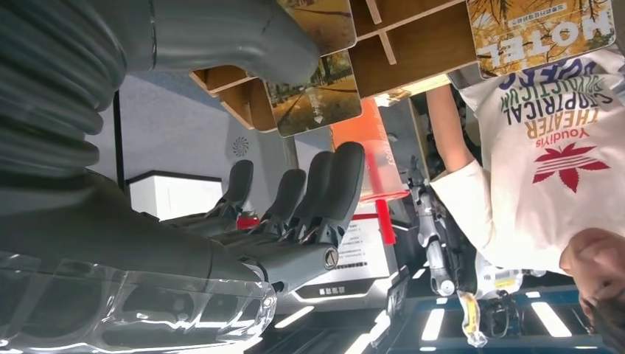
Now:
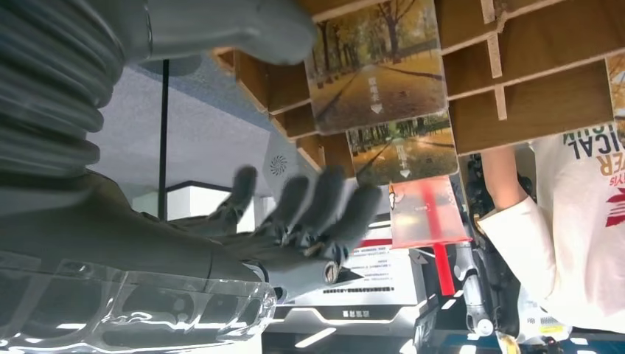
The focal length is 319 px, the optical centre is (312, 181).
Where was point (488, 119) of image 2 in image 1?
[382, 64]
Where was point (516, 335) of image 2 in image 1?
[474, 292]
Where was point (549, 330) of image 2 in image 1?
[502, 284]
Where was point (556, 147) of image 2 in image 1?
[495, 115]
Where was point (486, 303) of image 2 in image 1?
[448, 265]
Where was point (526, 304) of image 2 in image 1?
[483, 264]
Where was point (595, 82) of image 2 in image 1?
[463, 27]
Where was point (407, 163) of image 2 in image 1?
[320, 110]
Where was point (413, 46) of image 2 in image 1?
out of view
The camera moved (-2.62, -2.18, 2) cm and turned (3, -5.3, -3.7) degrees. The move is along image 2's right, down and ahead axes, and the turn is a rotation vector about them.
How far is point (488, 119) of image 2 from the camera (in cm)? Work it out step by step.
Match in image 1: (382, 64)
Lens distortion: small
Corrected for the turn = (382, 64) rotated by (-3, 5.3, 3.7) degrees = (419, 86)
Disparity in x = 419 - 488 = -69 px
Pixels from centre = 419 - 312 = 107 px
Depth = (focal length × move right - pixels from centre × move ahead) / disparity = (319 × (-2.62) - 107 × 2) / (-69) = (-835.78 - 214) / (-69) = -1049.78 / (-69) = 15.2 cm
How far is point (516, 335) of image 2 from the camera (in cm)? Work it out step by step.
Match in image 1: (474, 292)
Lens distortion: small
Corrected for the turn = (474, 292) rotated by (-3, 5.3, 3.7) degrees = (508, 330)
Disparity in x = 508 - 516 = -8 px, too small to triangulate
Depth by eye ≈ 157.7 cm
